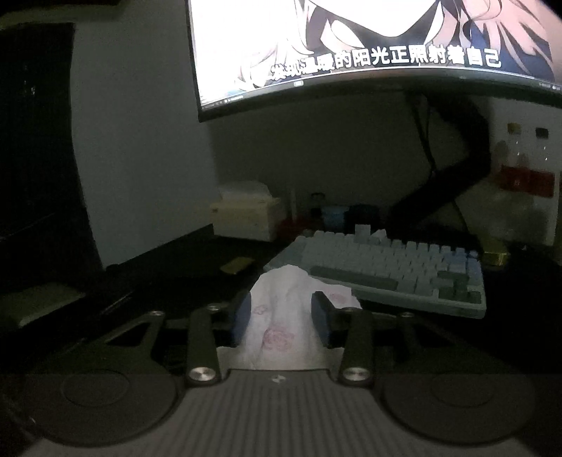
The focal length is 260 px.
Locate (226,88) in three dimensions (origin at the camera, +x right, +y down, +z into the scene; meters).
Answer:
(-0.078, -0.229, 0.361)

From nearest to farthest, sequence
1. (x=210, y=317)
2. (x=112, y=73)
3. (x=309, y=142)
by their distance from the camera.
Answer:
(x=210, y=317), (x=309, y=142), (x=112, y=73)

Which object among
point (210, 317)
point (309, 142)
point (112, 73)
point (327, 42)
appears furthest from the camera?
point (112, 73)

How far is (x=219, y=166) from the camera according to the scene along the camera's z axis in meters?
0.759

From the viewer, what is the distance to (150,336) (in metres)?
0.070

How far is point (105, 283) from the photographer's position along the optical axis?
39.9 cm

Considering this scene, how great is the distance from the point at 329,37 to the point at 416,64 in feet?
0.373

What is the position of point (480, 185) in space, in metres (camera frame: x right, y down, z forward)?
(0.411, -0.099, 0.405)

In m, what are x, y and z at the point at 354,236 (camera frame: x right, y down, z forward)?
(0.129, 0.004, 0.422)

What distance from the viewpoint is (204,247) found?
53.1 centimetres

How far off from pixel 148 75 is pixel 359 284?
0.947 metres

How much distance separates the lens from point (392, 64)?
0.237 m

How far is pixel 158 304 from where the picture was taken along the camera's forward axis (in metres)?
0.337

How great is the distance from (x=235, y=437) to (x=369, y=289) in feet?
0.970

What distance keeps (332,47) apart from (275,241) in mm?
367

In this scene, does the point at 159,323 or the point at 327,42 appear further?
the point at 327,42

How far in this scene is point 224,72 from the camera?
0.352m

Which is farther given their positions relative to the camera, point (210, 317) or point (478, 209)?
point (478, 209)

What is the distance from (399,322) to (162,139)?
0.914 meters

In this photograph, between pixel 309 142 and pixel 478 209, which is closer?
pixel 478 209

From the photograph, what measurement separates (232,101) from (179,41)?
1.834 feet

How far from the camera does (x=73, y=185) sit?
0.868m

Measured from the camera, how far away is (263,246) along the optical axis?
0.508m
